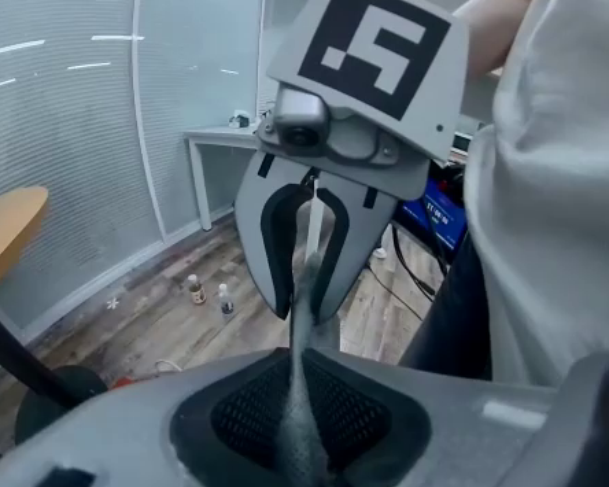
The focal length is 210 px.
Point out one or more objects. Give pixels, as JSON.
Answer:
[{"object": "grey dust bag", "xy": [303, 369]}]

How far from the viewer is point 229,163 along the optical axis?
5.355 ft

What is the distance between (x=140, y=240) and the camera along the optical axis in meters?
1.122

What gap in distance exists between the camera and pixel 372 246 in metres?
0.123

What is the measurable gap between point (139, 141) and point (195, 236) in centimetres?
77.8

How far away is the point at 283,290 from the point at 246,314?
36.73 inches

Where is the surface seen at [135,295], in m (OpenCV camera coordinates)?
(-0.950, 0.294, 0.935)

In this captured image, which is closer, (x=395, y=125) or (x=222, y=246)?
(x=395, y=125)

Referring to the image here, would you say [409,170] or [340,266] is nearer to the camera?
[409,170]

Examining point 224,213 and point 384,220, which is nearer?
point 384,220

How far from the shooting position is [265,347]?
2.743 ft

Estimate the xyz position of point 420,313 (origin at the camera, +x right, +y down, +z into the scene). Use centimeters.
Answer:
(67.6, 40.3, 108.6)

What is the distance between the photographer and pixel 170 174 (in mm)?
1178

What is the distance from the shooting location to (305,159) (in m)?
0.116

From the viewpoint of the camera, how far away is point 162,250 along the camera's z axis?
1279mm

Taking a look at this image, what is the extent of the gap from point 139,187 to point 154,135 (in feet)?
1.070

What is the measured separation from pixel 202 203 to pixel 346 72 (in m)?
1.603

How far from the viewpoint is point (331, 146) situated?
104mm
